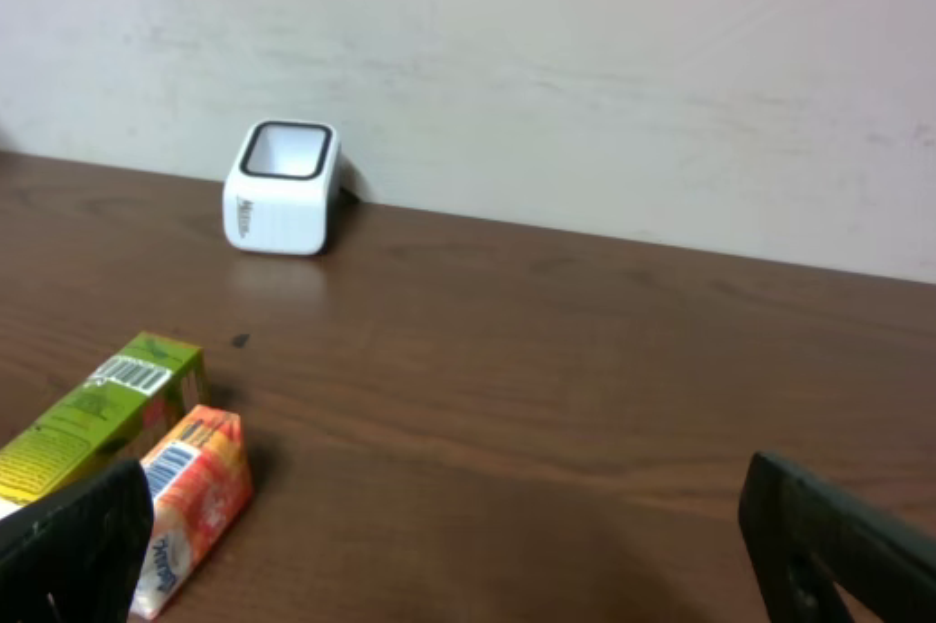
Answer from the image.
1. Where does the orange plastic-wrapped packet sit laterally compared with the fingertips?
A: 100 mm to the right
B: 100 mm to the left
B
2. How far is the orange plastic-wrapped packet in front of your fingers, counting only the gripper's forward direction?
A: 173 mm
B: 118 mm
B
